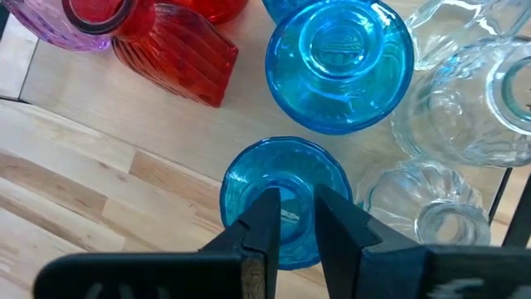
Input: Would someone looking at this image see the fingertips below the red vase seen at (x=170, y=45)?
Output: yes
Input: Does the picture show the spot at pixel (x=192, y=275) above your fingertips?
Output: no
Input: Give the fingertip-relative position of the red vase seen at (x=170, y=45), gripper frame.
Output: left by 67mm, then up by 58mm, then forward by 64mm
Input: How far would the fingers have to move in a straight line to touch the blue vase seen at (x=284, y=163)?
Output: 15mm
